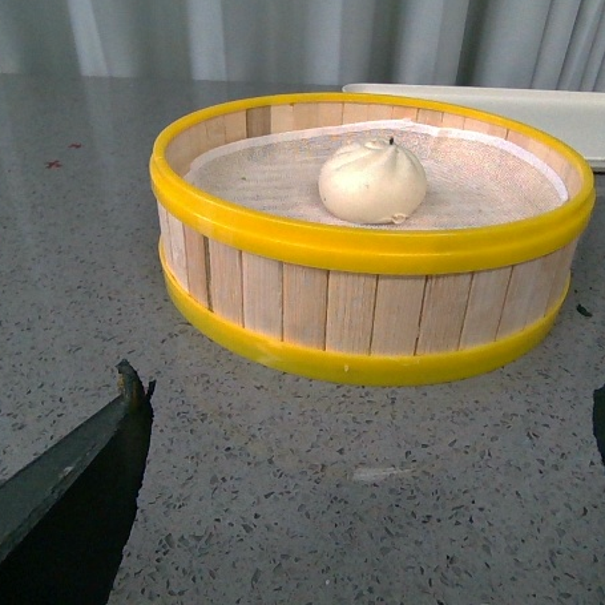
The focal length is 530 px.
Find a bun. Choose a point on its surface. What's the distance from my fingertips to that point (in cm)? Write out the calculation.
Where the fingertips would meet: at (366, 405), depth ≈ 10.2 cm
Bun: at (372, 180), depth ≈ 27.1 cm
Ahead = object depth - fingertip depth = 27.1 - 10.2 = 16.9 cm
Right of the fingertips ≈ 1.8 cm
Down from the fingertips ≈ -8.0 cm
Distance = √(ahead² + right² + down²) = √(16.9² + 1.8² + (-8.0)²) = 18.8 cm
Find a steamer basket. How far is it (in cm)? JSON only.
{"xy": [347, 306], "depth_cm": 19.4}
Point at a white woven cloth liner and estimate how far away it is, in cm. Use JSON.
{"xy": [254, 173], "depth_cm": 32.9}
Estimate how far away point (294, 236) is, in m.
0.18
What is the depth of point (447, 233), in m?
0.18
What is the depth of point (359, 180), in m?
0.27
